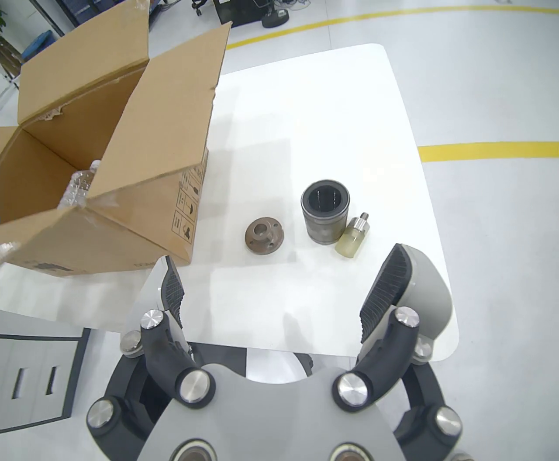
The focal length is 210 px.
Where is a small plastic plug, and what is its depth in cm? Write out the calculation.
Pixel: (354, 235)
Opposite edges: (342, 255), (366, 213)
Size in pixels = √((366 − 342)² + (255 − 213)²) = 48 px
Physical size ≈ 6.0 cm
Distance = focal length × physical size / size in pixels = 210 × 6.0 / 48 = 26.2 cm
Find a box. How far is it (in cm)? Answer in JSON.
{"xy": [167, 131], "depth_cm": 17.4}
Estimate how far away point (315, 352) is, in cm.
22.4
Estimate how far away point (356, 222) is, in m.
0.26
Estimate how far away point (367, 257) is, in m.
0.25
